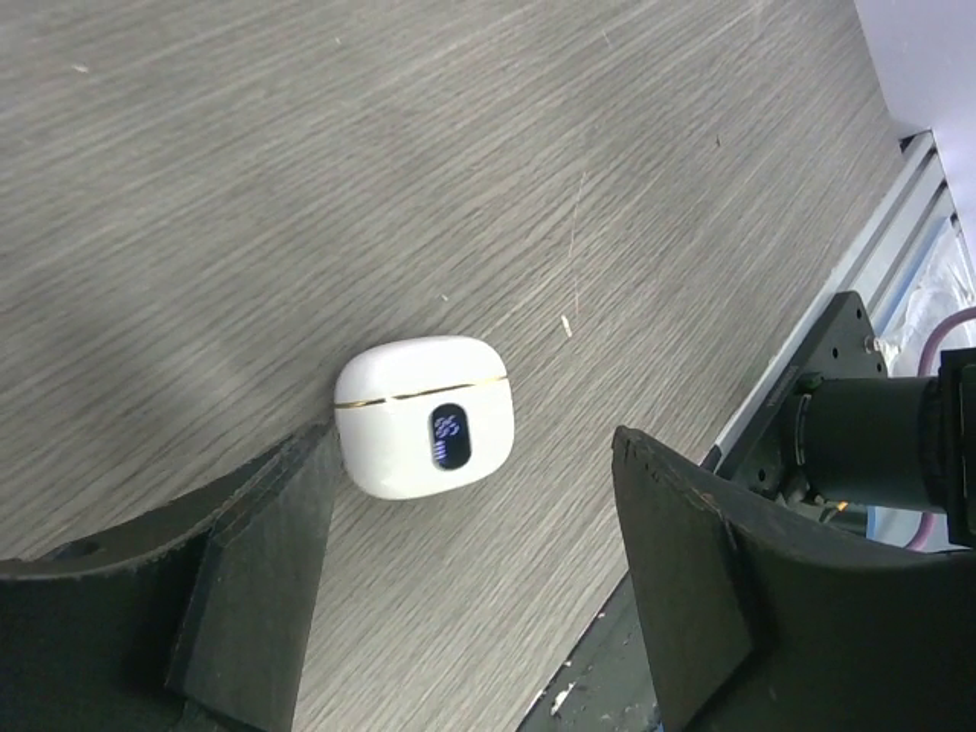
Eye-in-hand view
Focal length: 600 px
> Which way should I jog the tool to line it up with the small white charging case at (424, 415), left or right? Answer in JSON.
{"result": "left"}
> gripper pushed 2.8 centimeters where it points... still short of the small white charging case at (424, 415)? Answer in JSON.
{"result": false}
